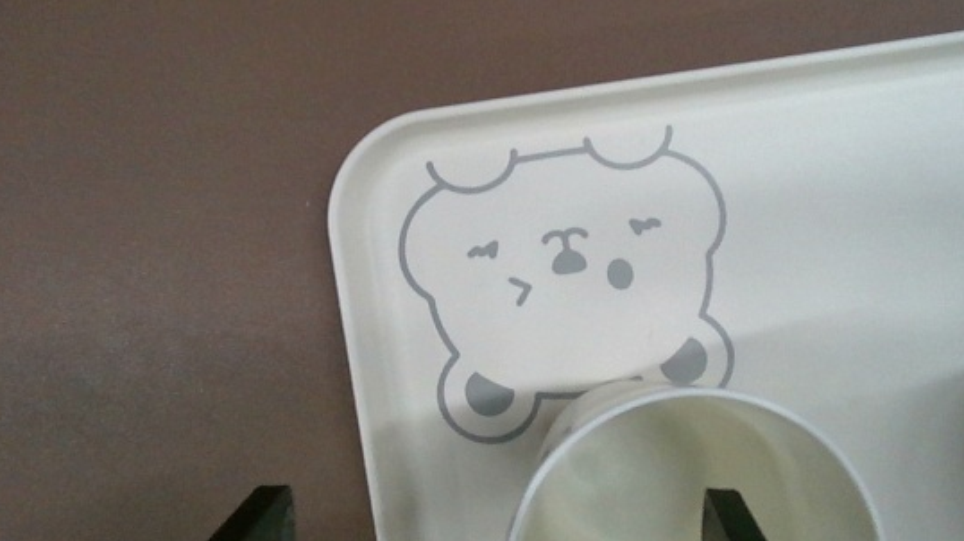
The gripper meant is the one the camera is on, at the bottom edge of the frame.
Query: remaining TCP advance to the tray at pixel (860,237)?
(1) 64 mm
(2) 153 mm
(3) 99 mm
(4) 237 mm
Result: 1
Query: Looking at the gripper, is the tray off to its left or its right?
(1) left
(2) right
Result: 2
Query: The tray: how far above or below the gripper axis, as the wrist camera sees it?
(1) 65 mm up
(2) 65 mm down
Result: 1
